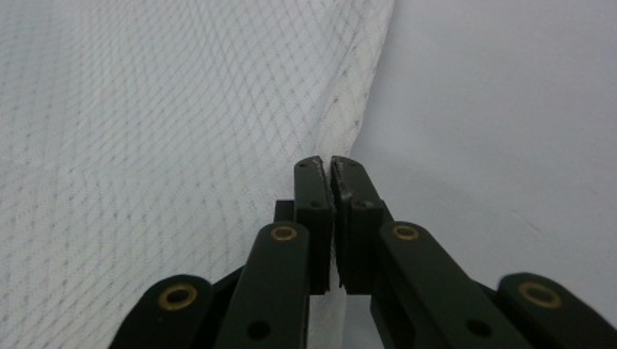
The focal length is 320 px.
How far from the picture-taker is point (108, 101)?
0.577 feet

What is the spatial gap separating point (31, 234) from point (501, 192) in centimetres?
19.2

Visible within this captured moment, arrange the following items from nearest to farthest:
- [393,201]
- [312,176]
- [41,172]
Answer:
1. [312,176]
2. [393,201]
3. [41,172]

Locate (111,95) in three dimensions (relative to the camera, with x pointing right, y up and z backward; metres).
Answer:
(-0.111, 0.045, -0.177)

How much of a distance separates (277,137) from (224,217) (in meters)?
0.040

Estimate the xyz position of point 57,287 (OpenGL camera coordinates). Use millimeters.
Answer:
(-93, -42, -116)

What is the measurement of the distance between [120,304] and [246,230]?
50 mm

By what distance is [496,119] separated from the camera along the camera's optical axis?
12.4 cm

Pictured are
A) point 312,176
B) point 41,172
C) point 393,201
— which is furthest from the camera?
point 41,172

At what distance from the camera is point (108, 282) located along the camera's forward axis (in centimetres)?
11.3

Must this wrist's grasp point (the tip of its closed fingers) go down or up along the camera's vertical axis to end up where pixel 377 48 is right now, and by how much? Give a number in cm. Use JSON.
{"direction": "up", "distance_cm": 6.1}

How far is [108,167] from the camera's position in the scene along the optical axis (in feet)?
0.502

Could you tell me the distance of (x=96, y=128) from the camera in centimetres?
16.9

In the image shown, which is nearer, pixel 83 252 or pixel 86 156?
pixel 83 252

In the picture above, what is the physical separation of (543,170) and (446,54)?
0.204 ft

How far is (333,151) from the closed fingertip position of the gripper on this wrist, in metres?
0.015

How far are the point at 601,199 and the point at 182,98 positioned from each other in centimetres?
18.2

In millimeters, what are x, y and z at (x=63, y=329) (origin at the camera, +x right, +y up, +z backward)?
(-83, -53, -106)

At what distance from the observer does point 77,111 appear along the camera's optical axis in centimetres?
17.7

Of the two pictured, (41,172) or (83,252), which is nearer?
(83,252)

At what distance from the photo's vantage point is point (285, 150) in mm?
129

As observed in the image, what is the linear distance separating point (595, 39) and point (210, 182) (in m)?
0.167

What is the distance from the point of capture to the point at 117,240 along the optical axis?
124 mm

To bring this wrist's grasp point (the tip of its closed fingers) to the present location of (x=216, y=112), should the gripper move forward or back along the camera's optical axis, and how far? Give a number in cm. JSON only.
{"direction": "forward", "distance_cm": 4.1}

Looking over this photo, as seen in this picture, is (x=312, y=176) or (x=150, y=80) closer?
(x=312, y=176)

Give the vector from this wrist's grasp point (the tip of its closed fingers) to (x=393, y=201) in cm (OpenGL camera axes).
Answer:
(2.4, -0.4, -0.8)

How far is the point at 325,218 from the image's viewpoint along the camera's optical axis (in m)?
0.076
